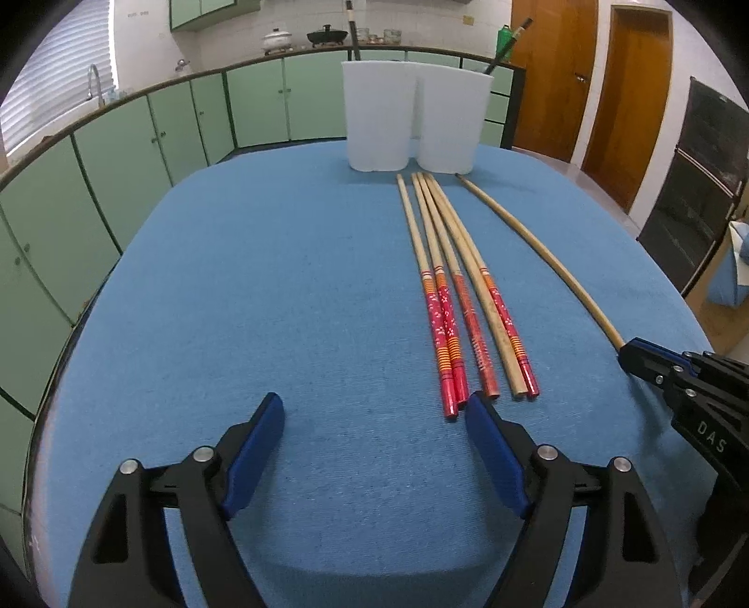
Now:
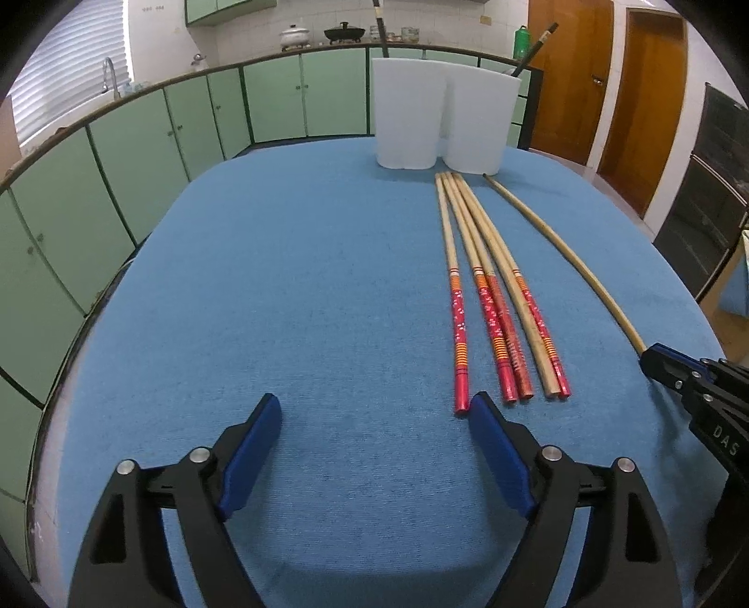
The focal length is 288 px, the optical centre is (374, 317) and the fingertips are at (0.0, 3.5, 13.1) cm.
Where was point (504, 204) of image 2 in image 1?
[476, 202]
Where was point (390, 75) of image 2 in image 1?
[358, 77]
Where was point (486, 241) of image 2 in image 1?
[454, 240]
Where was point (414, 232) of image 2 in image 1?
[386, 234]
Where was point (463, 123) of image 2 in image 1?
[434, 123]
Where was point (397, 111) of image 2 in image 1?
[366, 113]
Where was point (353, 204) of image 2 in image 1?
[323, 208]
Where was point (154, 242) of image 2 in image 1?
[136, 247]
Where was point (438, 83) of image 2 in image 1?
[408, 83]
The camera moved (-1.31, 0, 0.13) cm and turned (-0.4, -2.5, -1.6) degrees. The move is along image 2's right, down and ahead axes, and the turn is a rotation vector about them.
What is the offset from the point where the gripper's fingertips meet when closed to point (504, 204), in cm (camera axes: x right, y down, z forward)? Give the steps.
In image 1: (476, 202)
Lens distortion: too large to triangulate
Depth by eye ≈ 23.2 cm
Right of the camera ≈ 12.0 cm
Down from the camera ≈ -10.6 cm
From the fingertips = (right, down, depth) - fingertips = (12.0, -10.6, 23.2) - (0.0, 3.5, 13.1) = (12.0, -14.1, 10.1) cm
If I closed now, would that point be between the fingertips? no
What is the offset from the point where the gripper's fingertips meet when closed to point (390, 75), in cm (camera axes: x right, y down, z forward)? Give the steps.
In image 1: (358, 77)
Lens distortion: too large to triangulate
Depth by eye ≈ 18.8 cm
Right of the camera ≈ 1.4 cm
Down from the camera ≈ -21.6 cm
From the fingertips = (right, down, depth) - fingertips = (1.4, -21.6, 18.8) - (0.0, 3.5, 13.1) = (1.4, -25.1, 5.7) cm
If I closed now, would that point be between the fingertips? no
